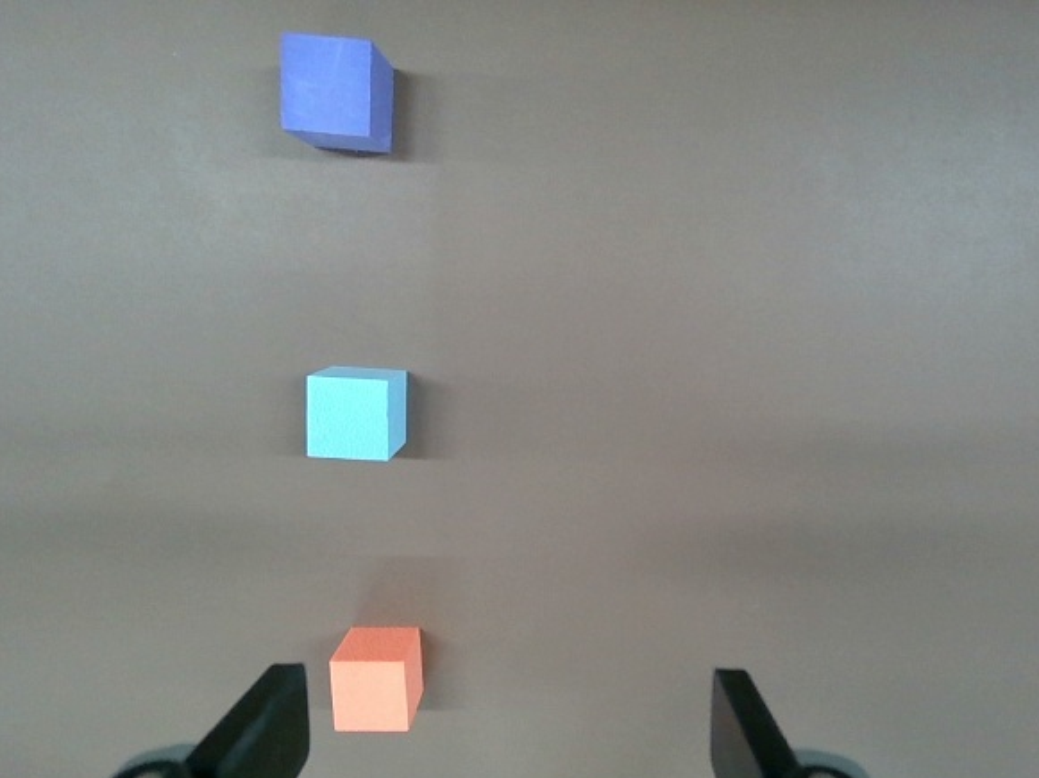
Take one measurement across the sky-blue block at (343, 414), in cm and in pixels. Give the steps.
Physical size ≈ 7.2 cm
Endpoints: (306, 414), (405, 414)
Apparent size = 405 − 306 = 99 px
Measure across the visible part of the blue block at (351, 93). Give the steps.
Physical size ≈ 7.6 cm
Endpoints: (282, 89), (392, 96)
Apparent size = √((392 − 282)² + (96 − 89)²) = 110 px
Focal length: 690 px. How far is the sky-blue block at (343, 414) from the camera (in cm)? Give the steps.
Depth = focal length × physical size ÷ apparent size = 690 × 7.2 ÷ 99 = 50.2 cm
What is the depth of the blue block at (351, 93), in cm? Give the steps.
Depth = focal length × physical size ÷ apparent size = 690 × 7.6 ÷ 110 = 47.7 cm
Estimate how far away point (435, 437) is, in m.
0.57
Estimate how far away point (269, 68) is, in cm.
50.9
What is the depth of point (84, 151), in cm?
51.9
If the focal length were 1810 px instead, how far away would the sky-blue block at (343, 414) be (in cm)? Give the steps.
Depth = focal length × physical size ÷ apparent size = 1810 × 7.2 ÷ 99 = 131.6 cm
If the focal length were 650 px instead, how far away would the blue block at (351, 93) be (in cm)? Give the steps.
Depth = focal length × physical size ÷ apparent size = 650 × 7.6 ÷ 110 = 44.9 cm
